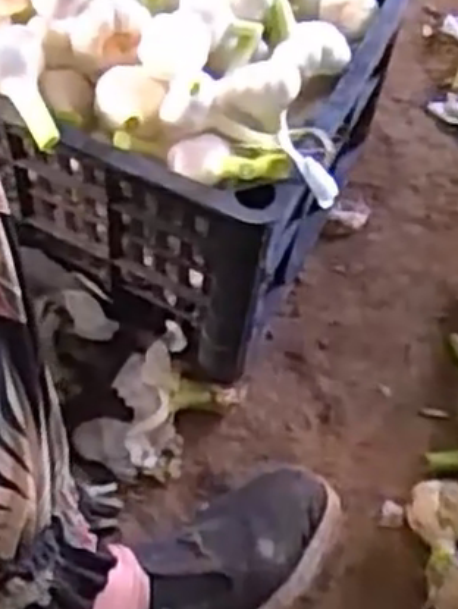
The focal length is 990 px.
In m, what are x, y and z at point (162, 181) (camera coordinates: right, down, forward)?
(-0.038, -0.070, 0.560)

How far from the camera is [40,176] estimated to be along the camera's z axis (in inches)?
25.04

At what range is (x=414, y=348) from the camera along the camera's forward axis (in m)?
0.812

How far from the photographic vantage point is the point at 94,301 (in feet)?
2.377

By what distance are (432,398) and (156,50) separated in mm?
371

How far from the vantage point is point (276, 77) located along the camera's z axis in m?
0.568

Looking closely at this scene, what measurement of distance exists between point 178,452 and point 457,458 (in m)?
0.206

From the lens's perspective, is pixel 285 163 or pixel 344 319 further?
pixel 344 319

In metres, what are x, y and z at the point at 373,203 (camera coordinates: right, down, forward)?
(0.125, -0.089, 0.870)

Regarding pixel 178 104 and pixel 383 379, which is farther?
pixel 383 379

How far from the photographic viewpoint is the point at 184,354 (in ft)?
2.417

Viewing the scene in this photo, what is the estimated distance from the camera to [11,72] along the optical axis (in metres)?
0.561

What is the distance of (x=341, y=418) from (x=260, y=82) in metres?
0.307

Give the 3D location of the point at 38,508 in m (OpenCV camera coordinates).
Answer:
(-0.101, 0.107, 0.534)

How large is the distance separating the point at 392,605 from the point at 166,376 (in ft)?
0.723

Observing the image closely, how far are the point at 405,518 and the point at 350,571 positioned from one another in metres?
0.058

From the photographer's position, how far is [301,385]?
2.570ft

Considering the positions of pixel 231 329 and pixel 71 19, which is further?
pixel 231 329

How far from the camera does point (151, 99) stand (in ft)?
1.961

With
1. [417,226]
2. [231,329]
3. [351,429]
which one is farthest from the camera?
[417,226]

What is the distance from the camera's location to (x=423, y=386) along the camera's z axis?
2.634 ft

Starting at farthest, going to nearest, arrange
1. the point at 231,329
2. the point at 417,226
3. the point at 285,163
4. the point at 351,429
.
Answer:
the point at 417,226
the point at 351,429
the point at 231,329
the point at 285,163

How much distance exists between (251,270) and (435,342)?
0.262 m
